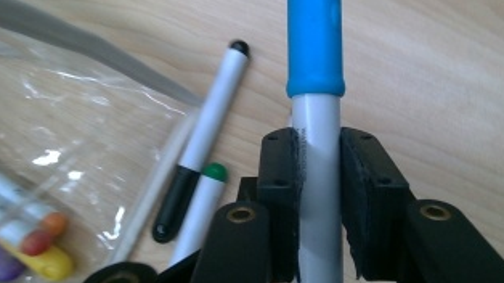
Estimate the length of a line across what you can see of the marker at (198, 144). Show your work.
True size ≈ 13.5 cm
Opposite edges: (159, 242), (241, 41)
Apparent size = √((241 − 159)² + (242 − 41)²) = 217 px
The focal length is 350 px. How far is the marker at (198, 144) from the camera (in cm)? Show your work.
Distance from the camera = focal length × true size ÷ apparent size = 350 × 13.5 ÷ 217 = 21.8 cm
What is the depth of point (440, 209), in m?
0.07
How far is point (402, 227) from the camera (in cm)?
7.4
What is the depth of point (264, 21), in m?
0.24
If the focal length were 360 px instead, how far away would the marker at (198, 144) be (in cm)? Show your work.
Distance from the camera = focal length × true size ÷ apparent size = 360 × 13.5 ÷ 217 = 22.4 cm
